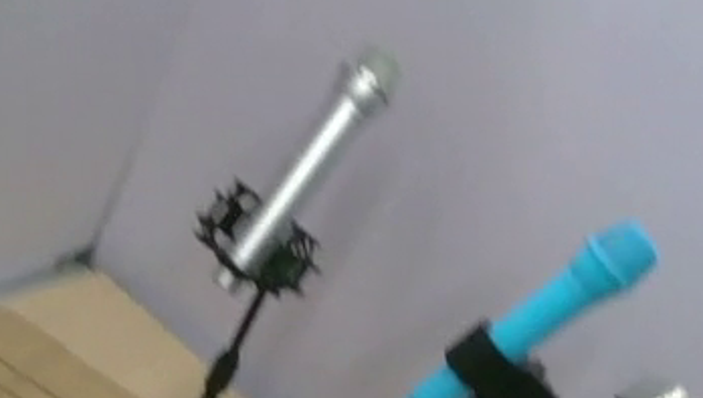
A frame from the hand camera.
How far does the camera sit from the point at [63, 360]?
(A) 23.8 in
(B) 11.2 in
(A)
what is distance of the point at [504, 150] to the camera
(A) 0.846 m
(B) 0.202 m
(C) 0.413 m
(A)
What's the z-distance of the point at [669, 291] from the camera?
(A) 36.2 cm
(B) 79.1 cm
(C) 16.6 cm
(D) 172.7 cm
(B)
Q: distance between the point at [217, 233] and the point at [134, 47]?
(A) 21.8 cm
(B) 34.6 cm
(B)
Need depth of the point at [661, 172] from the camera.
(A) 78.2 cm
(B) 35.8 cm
(A)
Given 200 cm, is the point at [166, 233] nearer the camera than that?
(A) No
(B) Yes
(B)
